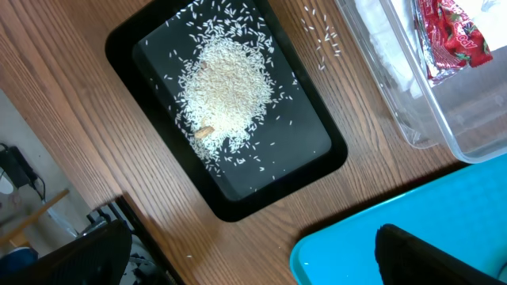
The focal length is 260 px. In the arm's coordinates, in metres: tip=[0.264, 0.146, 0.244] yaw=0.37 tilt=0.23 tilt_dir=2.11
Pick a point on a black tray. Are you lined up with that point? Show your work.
Black tray: pixel (318, 150)
Going straight down, the gripper lands at: (261, 126)
Gap right in the picture ≈ 0.076 m
Gap up in the picture ≈ -0.032 m
Picture right, in the arm's axes = (cos(yaw), sin(yaw)) = (cos(0.37), sin(0.37)) = (0.932, 0.362)
Picture up, in the arm's axes = (-sin(yaw), cos(yaw)) = (-0.362, 0.932)
Move = gap right * picture right + gap up * picture up = 0.076 * (0.932, 0.362) + (-0.032) * (-0.362, 0.932) = (0.082, -0.002) m
Target = tip + move = (0.264, 0.146) + (0.082, -0.002) = (0.346, 0.144) m
Length of the move = sqrt(0.082^2 + (-0.002)^2) = 0.082 m
Lined up (within 0.02 m)? 0.082 >= 0.02, so no
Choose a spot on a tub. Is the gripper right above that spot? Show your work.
Tub: pixel (444, 119)
Going straight down, the gripper lands at: (261, 126)
Gap right in the picture ≈ 0.166 m
Gap up in the picture ≈ 0.026 m
Picture right, in the arm's axes = (cos(yaw), sin(yaw)) = (cos(0.37), sin(0.37)) = (0.932, 0.362)
Picture up, in the arm's axes = (-sin(yaw), cos(yaw)) = (-0.362, 0.932)
Move = gap right * picture right + gap up * picture up = 0.166 * (0.932, 0.362) + 0.026 * (-0.362, 0.932) = (0.145, 0.084) m
Target = tip + move = (0.264, 0.146) + (0.145, 0.084) = (0.409, 0.230) m
Length of the move = sqrt(0.145^2 + 0.084^2) = 0.168 m
Lined up (within 0.02 m)? 0.168 >= 0.02, so no
